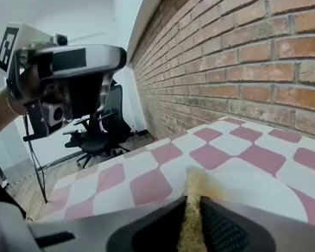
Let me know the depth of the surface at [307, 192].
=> 87 mm.
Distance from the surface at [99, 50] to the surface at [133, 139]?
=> 2619 mm.
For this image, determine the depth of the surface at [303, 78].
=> 168 mm.
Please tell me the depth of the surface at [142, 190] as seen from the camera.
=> 219 mm.
